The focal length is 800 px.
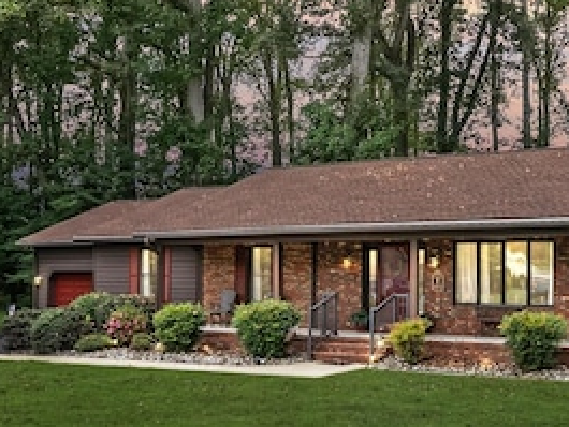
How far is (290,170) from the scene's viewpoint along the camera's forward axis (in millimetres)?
23050

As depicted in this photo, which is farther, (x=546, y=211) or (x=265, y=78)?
(x=265, y=78)

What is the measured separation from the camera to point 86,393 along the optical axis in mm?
12747

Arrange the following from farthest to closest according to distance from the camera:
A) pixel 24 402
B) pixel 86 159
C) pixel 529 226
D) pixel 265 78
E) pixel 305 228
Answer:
pixel 265 78, pixel 86 159, pixel 305 228, pixel 529 226, pixel 24 402

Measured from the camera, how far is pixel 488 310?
657 inches

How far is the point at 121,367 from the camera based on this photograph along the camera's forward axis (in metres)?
15.7

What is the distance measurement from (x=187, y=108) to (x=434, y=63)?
34.3 ft

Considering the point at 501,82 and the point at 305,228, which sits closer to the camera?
the point at 305,228

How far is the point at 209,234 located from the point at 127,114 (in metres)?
15.3

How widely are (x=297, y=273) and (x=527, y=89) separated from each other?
18.0m

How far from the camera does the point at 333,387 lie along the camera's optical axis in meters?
12.7

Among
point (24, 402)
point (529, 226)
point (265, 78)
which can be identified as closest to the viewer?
point (24, 402)

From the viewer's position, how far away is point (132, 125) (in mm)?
33045

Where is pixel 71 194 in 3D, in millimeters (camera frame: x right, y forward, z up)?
(-7766, 31391, 658)

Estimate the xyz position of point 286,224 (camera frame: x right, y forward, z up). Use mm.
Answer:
(97, 17909, -254)

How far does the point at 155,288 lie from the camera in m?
22.0

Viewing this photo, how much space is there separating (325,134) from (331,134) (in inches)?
15.2

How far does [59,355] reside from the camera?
61.0 ft

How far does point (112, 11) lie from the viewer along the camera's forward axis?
3170 centimetres

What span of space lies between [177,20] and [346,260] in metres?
16.5

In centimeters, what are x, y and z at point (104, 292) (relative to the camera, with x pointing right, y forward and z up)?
(-477, 2242, -218)

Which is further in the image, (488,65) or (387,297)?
(488,65)

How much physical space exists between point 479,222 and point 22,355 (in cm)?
1052
